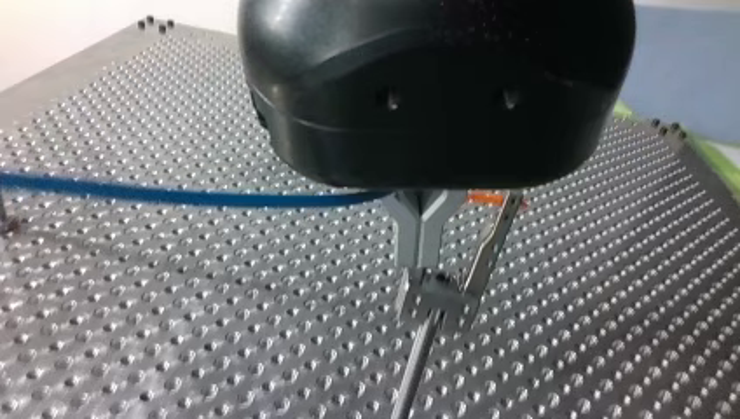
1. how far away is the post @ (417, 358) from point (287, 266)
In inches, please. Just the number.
7.1
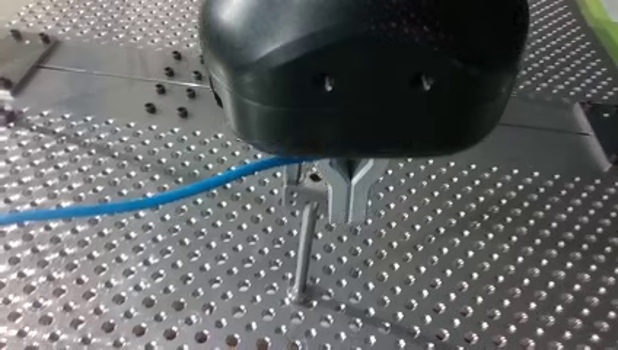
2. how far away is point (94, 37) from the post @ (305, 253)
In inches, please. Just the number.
15.3
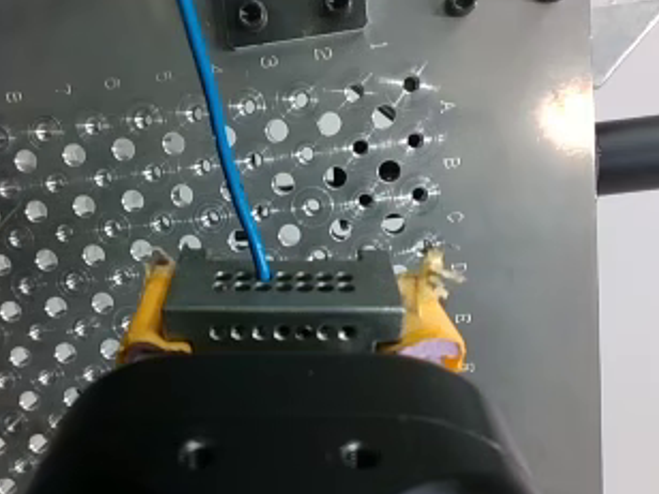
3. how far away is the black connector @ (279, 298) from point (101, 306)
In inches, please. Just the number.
6.8
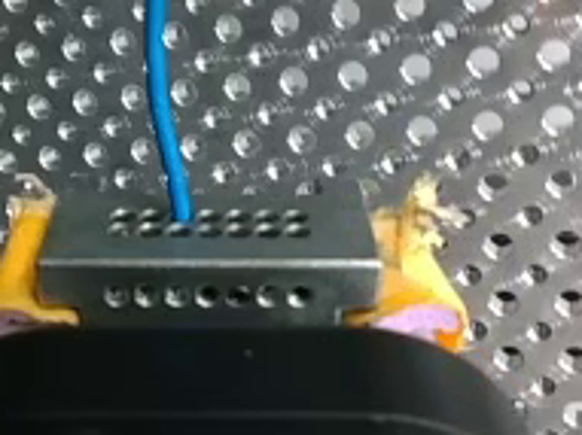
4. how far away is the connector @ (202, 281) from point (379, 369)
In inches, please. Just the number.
1.2
